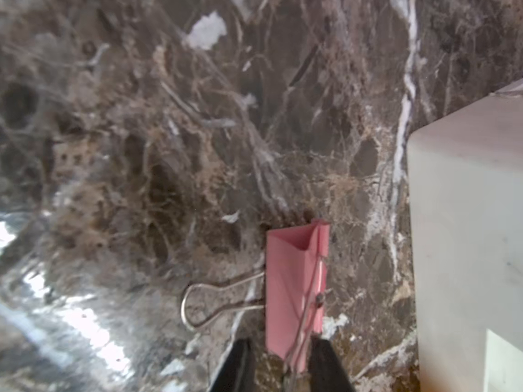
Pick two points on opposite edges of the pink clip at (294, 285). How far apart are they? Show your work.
Physical size ≈ 5.4 cm
Opposite edges: (289, 367), (298, 226)
Size in the image = √((298 − 289)² + (367 − 226)²) = 141 px
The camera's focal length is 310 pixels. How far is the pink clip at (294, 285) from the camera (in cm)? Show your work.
Distance = focal length × physical size ÷ size in the image = 310 × 5.4 ÷ 141 = 11.9 cm
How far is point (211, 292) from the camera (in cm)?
11.9
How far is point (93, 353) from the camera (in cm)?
10.4
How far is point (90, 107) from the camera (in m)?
0.086
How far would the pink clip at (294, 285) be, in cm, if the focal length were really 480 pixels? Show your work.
Distance = focal length × physical size ÷ size in the image = 480 × 5.4 ÷ 141 = 18.4 cm
